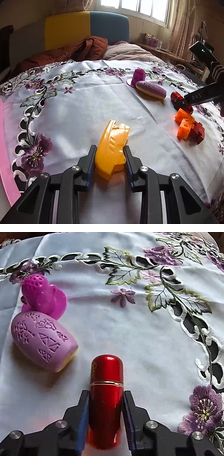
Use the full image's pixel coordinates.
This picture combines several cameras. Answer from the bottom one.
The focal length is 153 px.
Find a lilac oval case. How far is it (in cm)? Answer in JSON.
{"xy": [43, 341], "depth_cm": 11.6}
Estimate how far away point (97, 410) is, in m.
0.102
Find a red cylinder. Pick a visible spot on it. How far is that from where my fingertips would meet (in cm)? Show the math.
Where the fingertips would meet: pixel (106, 397), depth ~ 12.9 cm
Red cylinder: pixel (106, 400), depth ~ 10.3 cm
Ahead = object depth - fingertip depth = 10.3 - 12.9 = -2.6 cm
Right of the fingertips ~ -0.1 cm
Down from the fingertips ~ -0.5 cm
Total distance = sqrt(ahead**2 + right**2 + down**2) = sqrt((-2.6)**2 + (-0.1)**2 + (-0.5)**2) = 2.6 cm
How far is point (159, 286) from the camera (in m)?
0.172
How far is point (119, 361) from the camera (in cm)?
11.6
